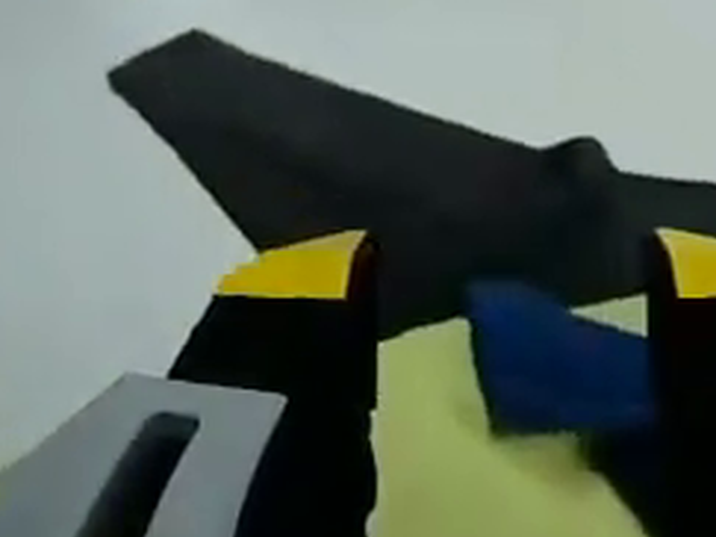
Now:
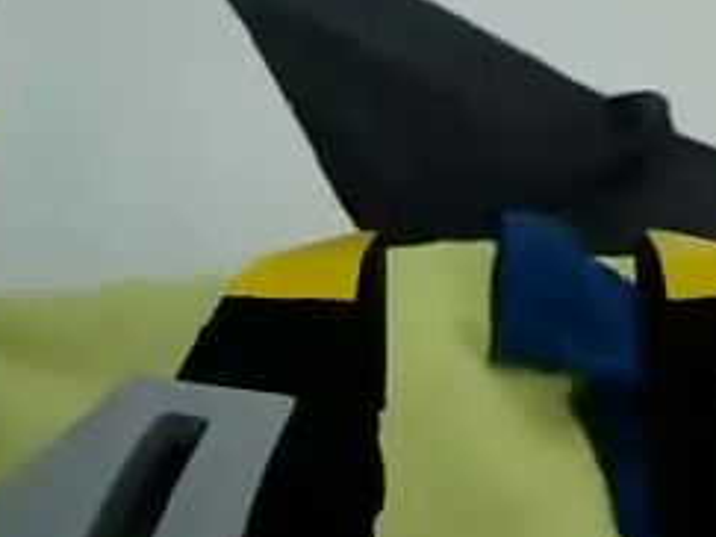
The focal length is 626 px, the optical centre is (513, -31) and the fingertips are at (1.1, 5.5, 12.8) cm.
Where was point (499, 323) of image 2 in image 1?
[489, 397]
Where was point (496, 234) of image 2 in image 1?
[465, 308]
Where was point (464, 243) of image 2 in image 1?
[437, 324]
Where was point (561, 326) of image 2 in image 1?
[549, 384]
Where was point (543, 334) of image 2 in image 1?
[534, 397]
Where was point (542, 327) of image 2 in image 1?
[531, 390]
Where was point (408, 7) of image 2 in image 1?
[326, 96]
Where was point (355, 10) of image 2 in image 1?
[274, 108]
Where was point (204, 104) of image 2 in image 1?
[147, 233]
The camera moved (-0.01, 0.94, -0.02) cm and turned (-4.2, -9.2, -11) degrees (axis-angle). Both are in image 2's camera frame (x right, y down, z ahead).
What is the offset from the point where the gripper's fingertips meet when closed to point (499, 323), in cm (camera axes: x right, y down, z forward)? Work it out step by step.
Match in image 1: (489, 397)
Lens distortion: too large to triangulate
Depth ≈ 18.2 cm
Right of the camera ≈ -0.5 cm
Down from the camera ≈ 11.6 cm
From the fingertips = (right, down, depth) − fingertips = (-0.5, 11.6, 18.2) − (1.1, 5.5, 12.8) = (-1.6, 6.1, 5.4) cm
Between the fingers? no
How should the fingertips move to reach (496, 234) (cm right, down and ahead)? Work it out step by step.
Match in image 1: (465, 308)
Lens distortion: too large to triangulate
Depth ≈ 21.7 cm
Right of the camera ≈ -0.6 cm
Down from the camera ≈ 9.8 cm
From the fingertips = (right, down, depth) − fingertips = (-0.6, 9.8, 21.7) − (1.1, 5.5, 12.8) = (-1.7, 4.3, 8.9) cm
Between the fingers? no
